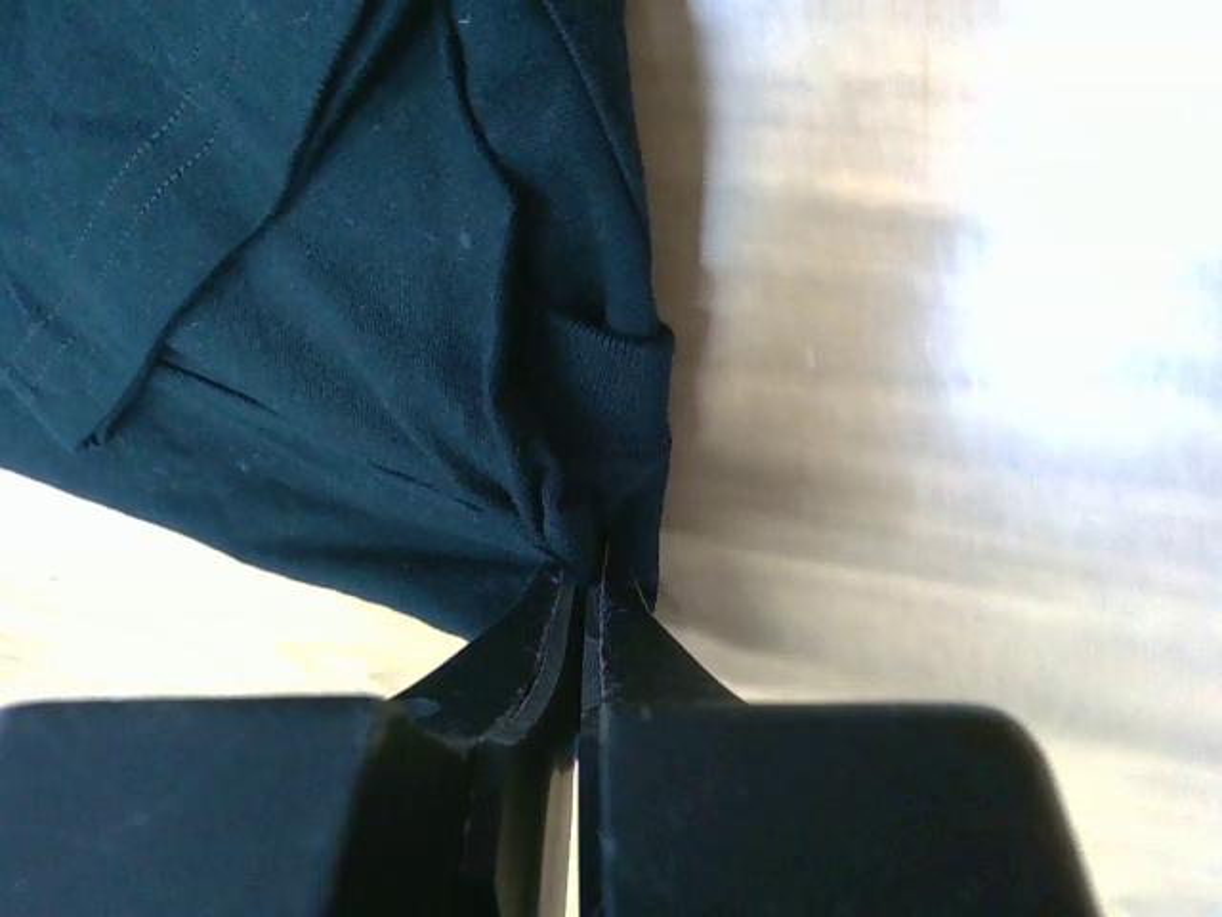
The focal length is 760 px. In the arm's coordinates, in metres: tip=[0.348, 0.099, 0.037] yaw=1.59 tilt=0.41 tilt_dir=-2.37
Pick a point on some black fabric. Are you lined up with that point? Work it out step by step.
Black fabric: pixel (329, 316)
Spot straight below the gripper: (607, 521)
Error right in the picture ≈ -0.053 m
Error up in the picture ≈ 0.043 m
Picture right, in the arm's axes = (cos(yaw), sin(yaw)) = (cos(1.59), sin(1.59)) = (-0.019, 1.000)
Picture up, in the arm's axes = (-sin(yaw), cos(yaw)) = (-1.000, -0.019)
Move = error right × picture right + error up × picture up = -0.053 × (-0.019, 1.000) + 0.043 × (-1.000, -0.019) = (-0.042, -0.054) m
Goal = tip + move = (0.348, 0.099) + (-0.042, -0.054) = (0.306, 0.045) m
Length of the move = √((-0.042)² + (-0.054)²) = 0.068 m
Lined up (within 0.02 m)? 0.068 ≥ 0.02, so no
